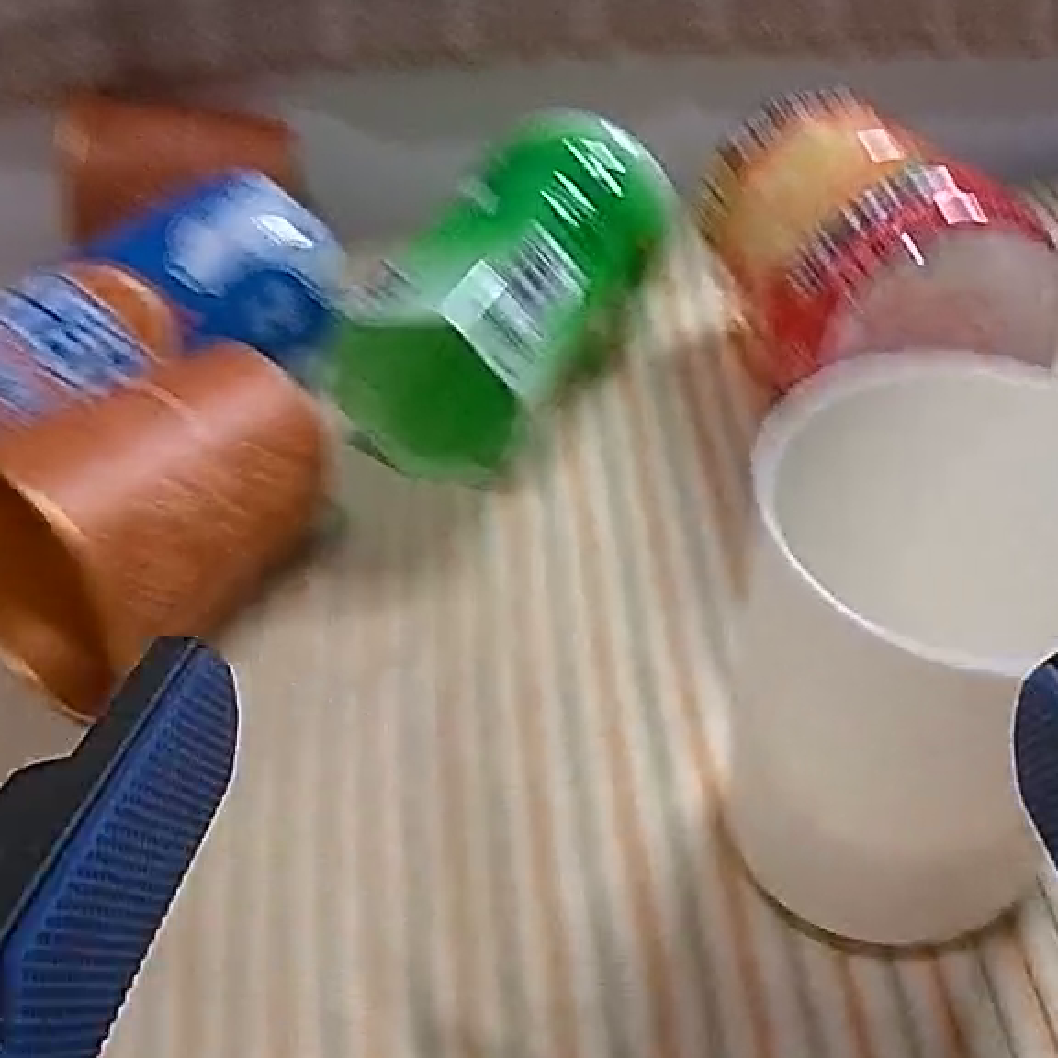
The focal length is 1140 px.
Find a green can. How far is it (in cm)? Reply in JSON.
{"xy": [513, 294], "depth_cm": 29.9}
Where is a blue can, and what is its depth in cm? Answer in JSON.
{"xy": [237, 252], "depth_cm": 31.1}
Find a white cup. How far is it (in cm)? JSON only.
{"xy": [952, 517], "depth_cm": 20.8}
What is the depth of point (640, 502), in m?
0.310
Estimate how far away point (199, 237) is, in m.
0.309
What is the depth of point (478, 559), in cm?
29.1
